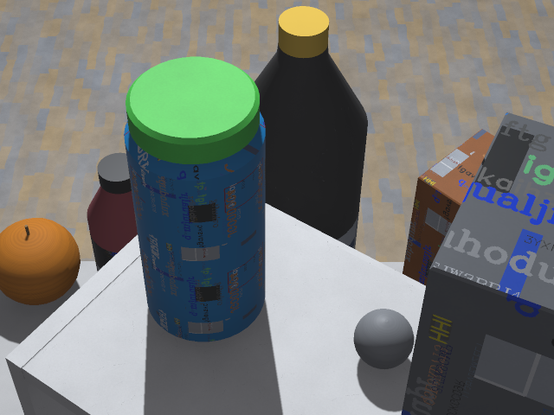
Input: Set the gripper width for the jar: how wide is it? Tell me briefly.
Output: Approximately 6.0 cm.
